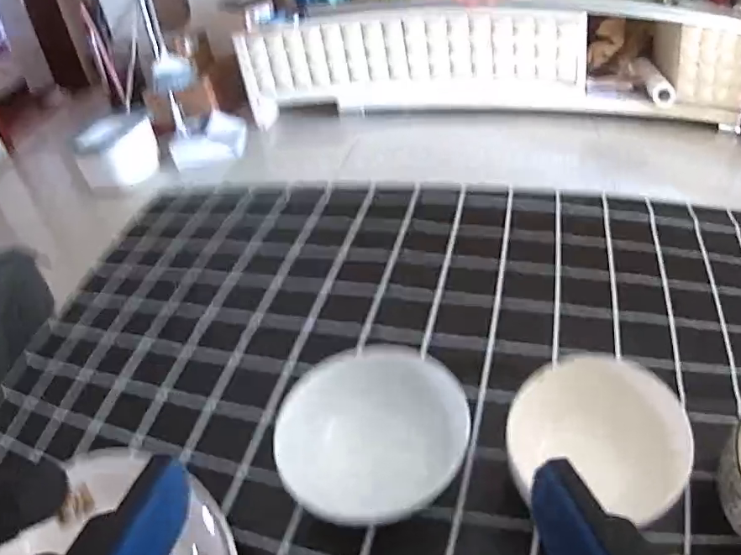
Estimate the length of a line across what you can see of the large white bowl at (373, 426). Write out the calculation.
Real size ≈ 11.6 cm
Opposite edges: (274, 435), (469, 435)
Size in the image = 469 - 274 = 195 px
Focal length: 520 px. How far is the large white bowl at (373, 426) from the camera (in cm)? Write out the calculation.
Distance from the camera = focal length * real size / size in the image = 520 * 11.6 / 195 = 30.9 cm
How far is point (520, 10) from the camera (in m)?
1.274
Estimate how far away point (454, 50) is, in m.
1.438
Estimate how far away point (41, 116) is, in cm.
282.9
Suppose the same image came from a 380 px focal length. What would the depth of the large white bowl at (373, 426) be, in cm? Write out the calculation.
Distance from the camera = focal length * real size / size in the image = 380 * 11.6 / 195 = 22.6 cm
